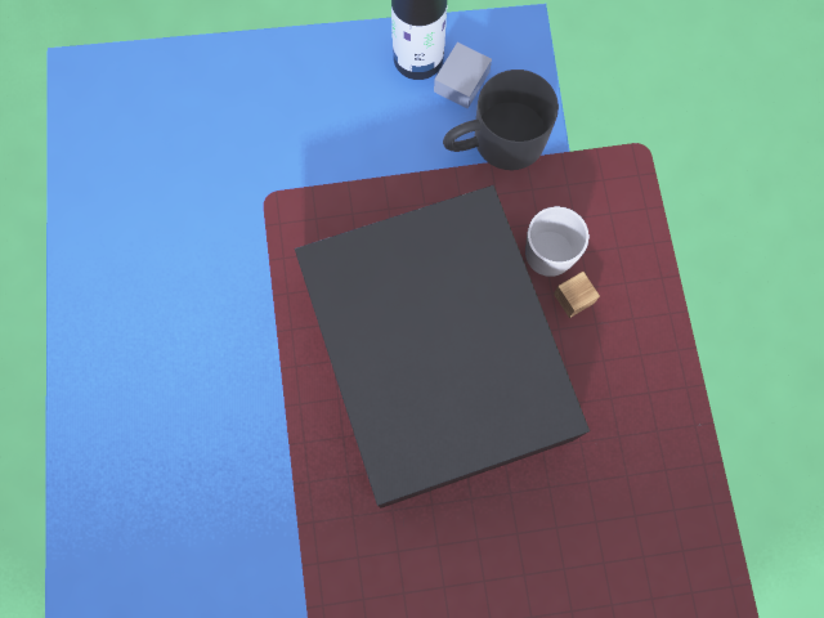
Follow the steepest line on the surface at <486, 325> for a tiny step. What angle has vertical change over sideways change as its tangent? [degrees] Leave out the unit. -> 0
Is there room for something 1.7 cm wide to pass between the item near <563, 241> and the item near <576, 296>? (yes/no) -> No
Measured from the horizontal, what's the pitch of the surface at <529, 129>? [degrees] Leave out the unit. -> 0
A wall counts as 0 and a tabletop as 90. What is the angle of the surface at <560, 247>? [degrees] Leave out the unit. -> 90
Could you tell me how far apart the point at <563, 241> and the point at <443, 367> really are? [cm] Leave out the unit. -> 19.3
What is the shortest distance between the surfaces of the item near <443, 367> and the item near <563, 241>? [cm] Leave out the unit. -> 1.7
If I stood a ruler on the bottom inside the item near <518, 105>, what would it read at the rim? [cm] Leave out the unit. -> 5.7
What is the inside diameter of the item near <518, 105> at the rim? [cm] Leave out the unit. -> 7.0
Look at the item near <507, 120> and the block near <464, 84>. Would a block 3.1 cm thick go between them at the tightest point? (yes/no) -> No
